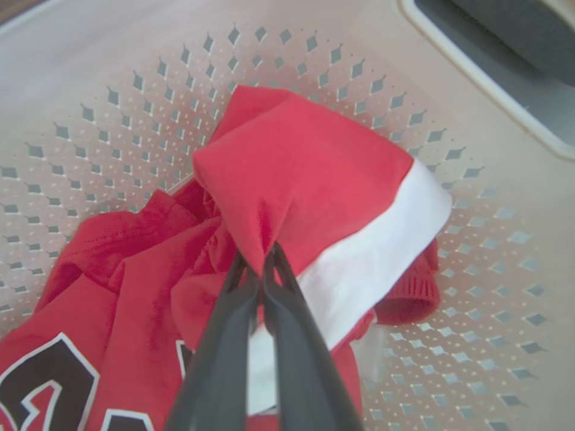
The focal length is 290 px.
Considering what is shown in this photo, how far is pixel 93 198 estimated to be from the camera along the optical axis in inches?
6.11

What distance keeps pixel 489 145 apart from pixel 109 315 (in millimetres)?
200

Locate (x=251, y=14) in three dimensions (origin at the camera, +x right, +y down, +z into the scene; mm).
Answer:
(-17, -94, 130)

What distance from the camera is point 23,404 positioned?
11.8cm

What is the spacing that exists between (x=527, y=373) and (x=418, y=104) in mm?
127

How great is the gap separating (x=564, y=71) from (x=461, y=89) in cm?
24.1

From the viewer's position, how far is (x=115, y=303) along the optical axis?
146 millimetres

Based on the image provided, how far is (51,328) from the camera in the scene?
137 mm

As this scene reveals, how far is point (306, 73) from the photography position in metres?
0.157

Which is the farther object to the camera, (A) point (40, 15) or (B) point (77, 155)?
(B) point (77, 155)

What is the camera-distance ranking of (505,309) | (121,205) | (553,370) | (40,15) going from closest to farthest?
(40,15), (553,370), (505,309), (121,205)

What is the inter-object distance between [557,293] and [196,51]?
196 millimetres

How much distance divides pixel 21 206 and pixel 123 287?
0.194 feet

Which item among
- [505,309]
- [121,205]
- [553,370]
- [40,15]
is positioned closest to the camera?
[40,15]

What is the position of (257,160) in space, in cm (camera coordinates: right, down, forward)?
(-1.1, -2.1, 10.9)

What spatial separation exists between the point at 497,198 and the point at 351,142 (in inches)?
3.15

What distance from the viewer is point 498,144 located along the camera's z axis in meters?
0.132

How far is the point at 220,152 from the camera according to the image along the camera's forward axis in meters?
0.108

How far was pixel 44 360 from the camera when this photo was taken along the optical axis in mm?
129

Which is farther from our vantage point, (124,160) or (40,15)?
(124,160)

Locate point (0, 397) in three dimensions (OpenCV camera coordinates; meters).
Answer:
(-0.132, 0.085, 0.118)

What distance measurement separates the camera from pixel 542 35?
0.808 ft

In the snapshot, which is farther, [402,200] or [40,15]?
[402,200]
